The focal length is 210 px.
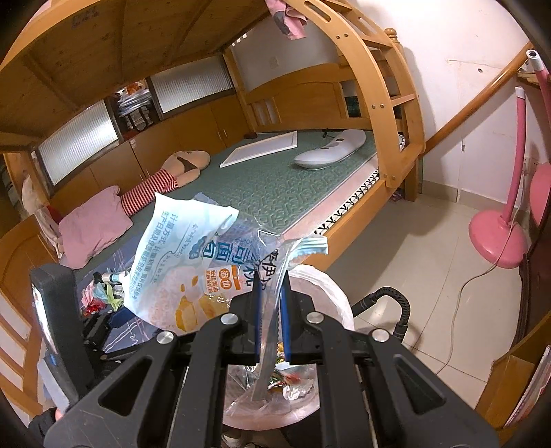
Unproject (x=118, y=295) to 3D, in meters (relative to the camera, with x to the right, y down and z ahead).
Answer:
(-0.479, 0.223, 0.500)

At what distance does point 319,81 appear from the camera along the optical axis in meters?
1.073

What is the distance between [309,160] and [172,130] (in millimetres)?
1308

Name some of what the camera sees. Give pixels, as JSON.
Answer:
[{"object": "pink stand", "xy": [499, 238]}, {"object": "pale blue bread bag", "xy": [183, 255]}]

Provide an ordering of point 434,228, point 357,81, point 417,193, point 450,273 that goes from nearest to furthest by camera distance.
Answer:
point 357,81 → point 450,273 → point 434,228 → point 417,193

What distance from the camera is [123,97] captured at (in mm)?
1275

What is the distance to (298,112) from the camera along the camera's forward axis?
4.531 feet

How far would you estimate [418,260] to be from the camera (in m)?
0.734

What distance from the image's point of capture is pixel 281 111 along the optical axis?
150.1 cm

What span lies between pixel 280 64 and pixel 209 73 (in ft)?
2.326

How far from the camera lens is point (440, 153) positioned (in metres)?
0.845

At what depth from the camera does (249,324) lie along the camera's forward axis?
76mm

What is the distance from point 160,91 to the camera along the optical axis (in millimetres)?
1340

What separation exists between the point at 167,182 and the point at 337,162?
1.053 m

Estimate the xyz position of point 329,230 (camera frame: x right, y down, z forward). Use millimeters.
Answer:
(149, 18, 558)

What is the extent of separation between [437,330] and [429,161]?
0.903 meters

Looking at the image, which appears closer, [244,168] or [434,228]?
[434,228]

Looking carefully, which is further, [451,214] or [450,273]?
[451,214]
